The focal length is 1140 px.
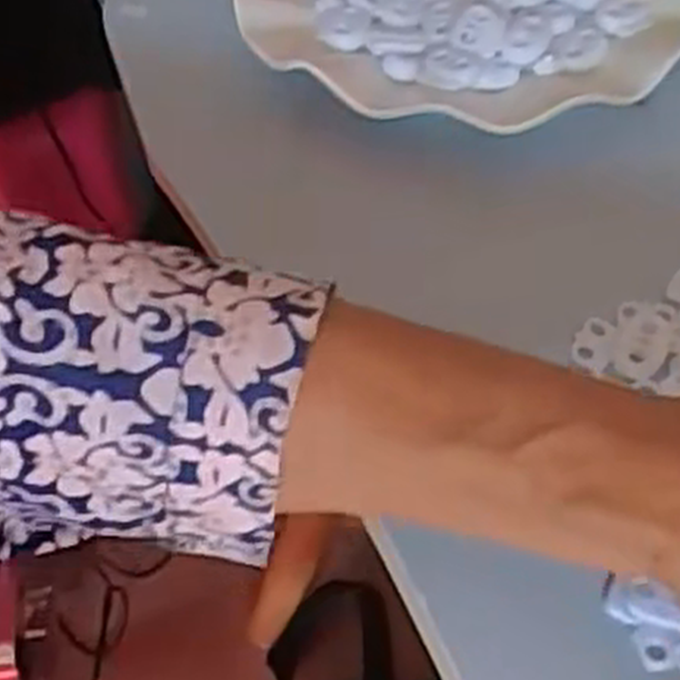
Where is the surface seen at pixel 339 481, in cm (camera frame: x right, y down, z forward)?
(0.0, 3.3, 26.9)

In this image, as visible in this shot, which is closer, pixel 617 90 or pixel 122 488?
pixel 122 488

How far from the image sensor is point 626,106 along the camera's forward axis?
38.5 cm

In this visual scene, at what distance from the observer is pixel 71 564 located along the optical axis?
1.10m

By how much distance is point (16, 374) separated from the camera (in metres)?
0.27

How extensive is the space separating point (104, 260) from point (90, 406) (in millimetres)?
36

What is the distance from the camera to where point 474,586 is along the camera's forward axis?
0.972 feet

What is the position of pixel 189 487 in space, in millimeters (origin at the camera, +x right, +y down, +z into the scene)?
(-36, 36, 278)

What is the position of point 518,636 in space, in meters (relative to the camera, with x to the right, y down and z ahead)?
(0.046, 0.076, 0.294)

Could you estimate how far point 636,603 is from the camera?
0.956 ft

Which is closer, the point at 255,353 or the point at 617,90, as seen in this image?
the point at 255,353

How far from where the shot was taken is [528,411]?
0.834 feet

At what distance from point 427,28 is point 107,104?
53.5 cm

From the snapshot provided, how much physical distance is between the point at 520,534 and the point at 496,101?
186 mm

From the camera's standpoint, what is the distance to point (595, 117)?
0.38 m

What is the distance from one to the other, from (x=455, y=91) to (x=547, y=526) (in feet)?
0.60

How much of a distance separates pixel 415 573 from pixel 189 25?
0.24 meters

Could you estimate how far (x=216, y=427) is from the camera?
266 millimetres

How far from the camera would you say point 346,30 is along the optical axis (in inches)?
16.21

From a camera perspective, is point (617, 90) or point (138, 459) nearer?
point (138, 459)

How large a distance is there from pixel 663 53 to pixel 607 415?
189 mm
